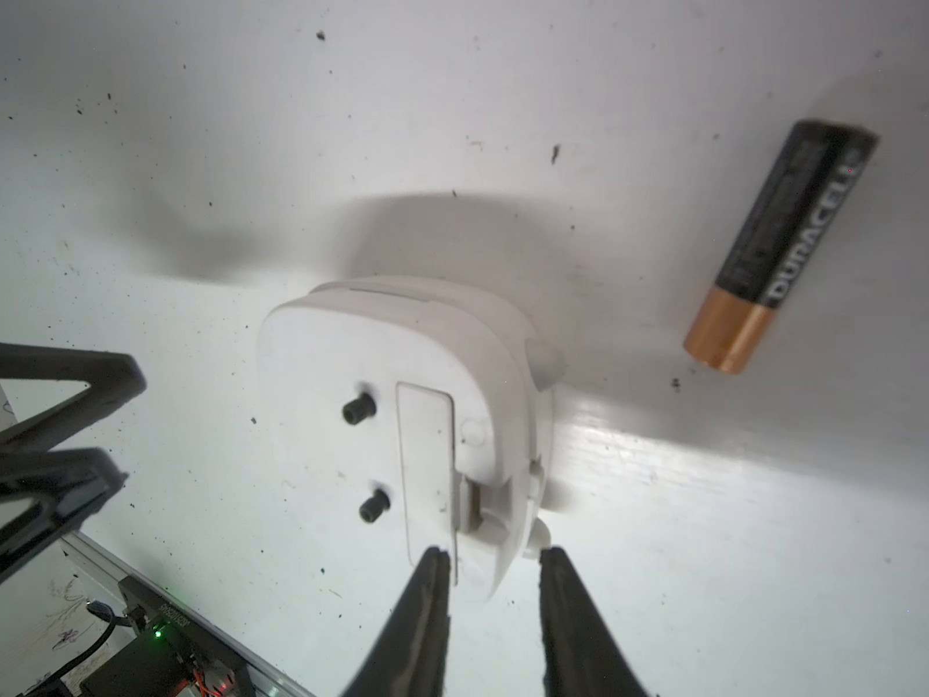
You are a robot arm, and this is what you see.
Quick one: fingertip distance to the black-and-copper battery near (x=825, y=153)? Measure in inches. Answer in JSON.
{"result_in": 4.1}
